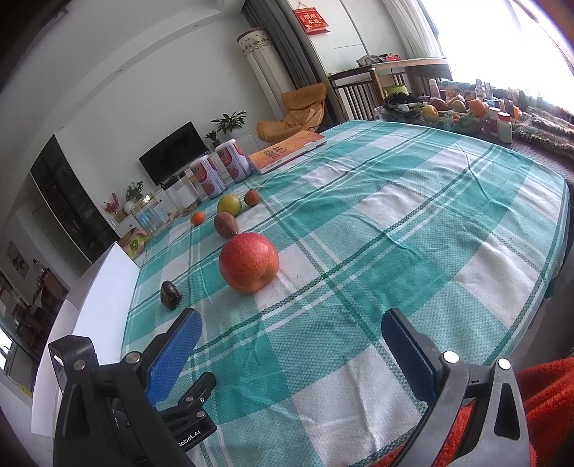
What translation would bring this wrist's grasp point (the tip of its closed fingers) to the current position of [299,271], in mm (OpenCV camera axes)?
(9, -9, 124)

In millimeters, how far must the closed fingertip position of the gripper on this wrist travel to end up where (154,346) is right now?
81

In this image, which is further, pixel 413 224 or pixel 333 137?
pixel 333 137

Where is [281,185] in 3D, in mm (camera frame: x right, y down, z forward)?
(-19, -129, 455)

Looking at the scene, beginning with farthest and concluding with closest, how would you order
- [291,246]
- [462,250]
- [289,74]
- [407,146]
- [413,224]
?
[289,74] → [407,146] → [291,246] → [413,224] → [462,250]

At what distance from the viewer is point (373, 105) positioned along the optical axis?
175.5cm

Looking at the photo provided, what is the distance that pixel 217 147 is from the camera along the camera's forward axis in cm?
55.7

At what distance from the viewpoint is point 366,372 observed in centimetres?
14.0

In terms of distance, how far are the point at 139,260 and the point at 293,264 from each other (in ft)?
1.698

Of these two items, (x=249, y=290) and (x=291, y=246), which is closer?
(x=249, y=290)

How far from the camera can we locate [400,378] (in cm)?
12.5

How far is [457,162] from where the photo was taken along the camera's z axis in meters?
0.272

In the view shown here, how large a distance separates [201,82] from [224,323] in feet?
10.353

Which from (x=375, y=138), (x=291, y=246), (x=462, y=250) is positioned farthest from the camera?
(x=375, y=138)

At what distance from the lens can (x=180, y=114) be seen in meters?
2.267

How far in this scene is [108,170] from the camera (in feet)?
7.152

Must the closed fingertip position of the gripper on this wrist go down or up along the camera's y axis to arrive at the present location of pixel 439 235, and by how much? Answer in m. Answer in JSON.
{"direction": "up", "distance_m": 0.048}

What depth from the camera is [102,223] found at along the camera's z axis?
2342 millimetres

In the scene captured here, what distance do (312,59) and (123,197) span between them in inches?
119.87

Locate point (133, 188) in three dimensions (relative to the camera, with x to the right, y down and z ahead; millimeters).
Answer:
(-2181, -806, 2429)

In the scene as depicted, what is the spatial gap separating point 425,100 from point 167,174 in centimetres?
295.5

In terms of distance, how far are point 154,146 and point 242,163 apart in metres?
2.622

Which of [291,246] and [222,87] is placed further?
[222,87]

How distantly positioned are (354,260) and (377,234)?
4.4 centimetres

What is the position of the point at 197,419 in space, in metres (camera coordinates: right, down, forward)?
(-0.067, 0.125, 0.113)

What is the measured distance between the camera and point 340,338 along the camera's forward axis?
0.173 metres

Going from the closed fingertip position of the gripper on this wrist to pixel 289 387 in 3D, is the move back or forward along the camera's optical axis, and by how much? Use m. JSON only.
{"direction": "forward", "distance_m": 0.025}
